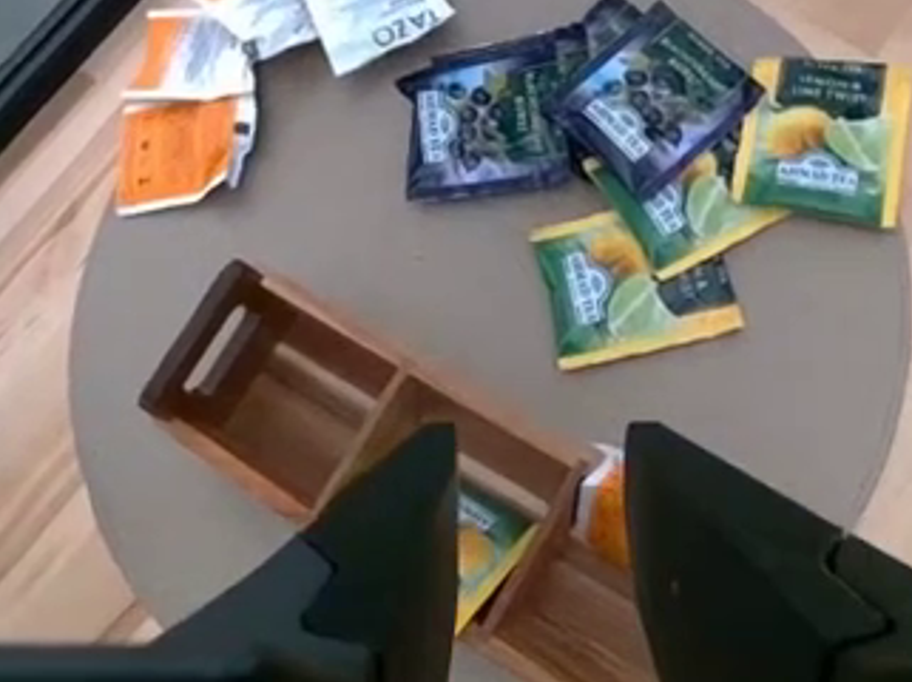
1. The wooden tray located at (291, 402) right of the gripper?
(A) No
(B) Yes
(A) No
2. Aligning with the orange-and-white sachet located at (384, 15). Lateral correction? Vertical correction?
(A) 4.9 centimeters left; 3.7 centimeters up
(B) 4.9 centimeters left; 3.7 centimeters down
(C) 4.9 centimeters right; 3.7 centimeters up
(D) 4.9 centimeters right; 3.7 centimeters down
(A) 4.9 centimeters left; 3.7 centimeters up
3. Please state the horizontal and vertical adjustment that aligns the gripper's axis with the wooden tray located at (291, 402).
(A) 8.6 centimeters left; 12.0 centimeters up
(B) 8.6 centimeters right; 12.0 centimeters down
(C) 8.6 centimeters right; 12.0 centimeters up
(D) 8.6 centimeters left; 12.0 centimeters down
(D) 8.6 centimeters left; 12.0 centimeters down
